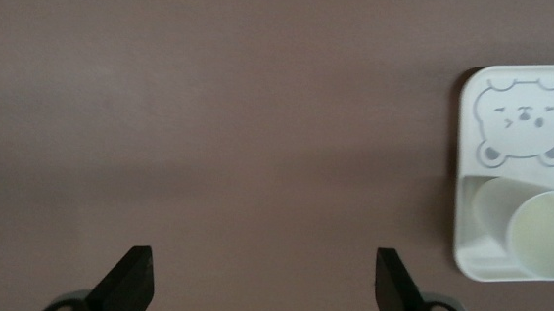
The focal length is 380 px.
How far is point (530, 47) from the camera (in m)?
0.38
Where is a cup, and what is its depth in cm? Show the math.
Location: (544, 225)
Endpoints: (524, 270), (543, 186)
Size in pixels = √((543 - 524)² + (270 - 186)²) = 86 px
True size ≈ 7.2 cm
Distance from the camera = focal length × true size / size in pixels = 380 × 7.2 / 86 = 31.8 cm
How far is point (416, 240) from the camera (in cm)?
39.6
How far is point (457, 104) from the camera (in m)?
0.38
